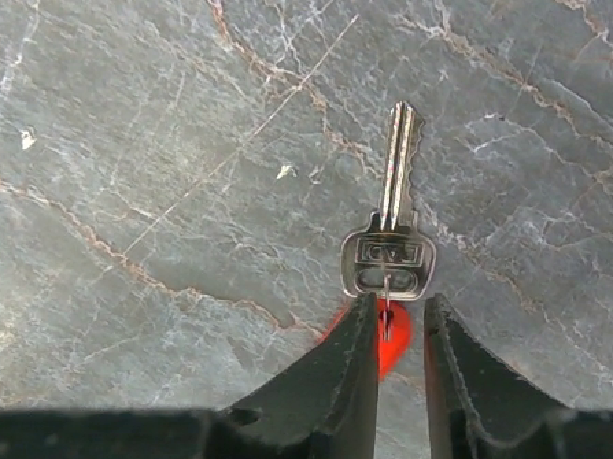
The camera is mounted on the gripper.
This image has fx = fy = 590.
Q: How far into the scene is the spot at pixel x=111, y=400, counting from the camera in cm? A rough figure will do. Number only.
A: 18
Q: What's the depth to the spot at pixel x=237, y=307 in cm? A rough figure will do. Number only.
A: 16
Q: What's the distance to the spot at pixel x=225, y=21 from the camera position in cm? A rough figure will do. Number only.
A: 13
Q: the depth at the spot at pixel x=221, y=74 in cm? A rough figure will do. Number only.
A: 14
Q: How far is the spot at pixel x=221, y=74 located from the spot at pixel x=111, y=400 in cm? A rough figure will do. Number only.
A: 10
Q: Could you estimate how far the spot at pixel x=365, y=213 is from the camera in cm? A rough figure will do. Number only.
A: 15
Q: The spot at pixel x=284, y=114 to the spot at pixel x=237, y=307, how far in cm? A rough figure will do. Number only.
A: 5
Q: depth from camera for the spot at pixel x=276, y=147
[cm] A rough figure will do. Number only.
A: 14
